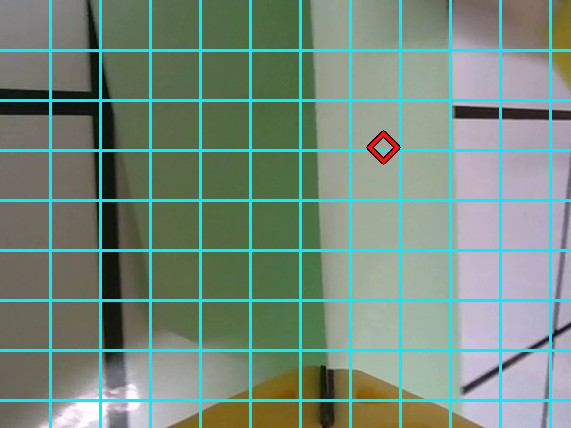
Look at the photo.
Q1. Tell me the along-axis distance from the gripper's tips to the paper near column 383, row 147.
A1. around 65 mm

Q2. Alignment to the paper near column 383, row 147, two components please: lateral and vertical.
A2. right: 16 mm, up: 23 mm

